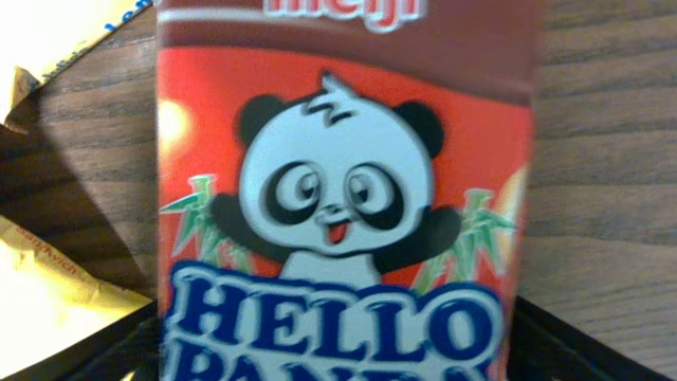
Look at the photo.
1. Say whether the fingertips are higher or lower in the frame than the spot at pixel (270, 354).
Higher.
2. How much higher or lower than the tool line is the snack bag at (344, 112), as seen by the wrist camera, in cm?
5.9 centimeters up.
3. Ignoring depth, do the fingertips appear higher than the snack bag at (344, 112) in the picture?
No.
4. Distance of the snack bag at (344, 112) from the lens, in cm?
5.4 centimeters.
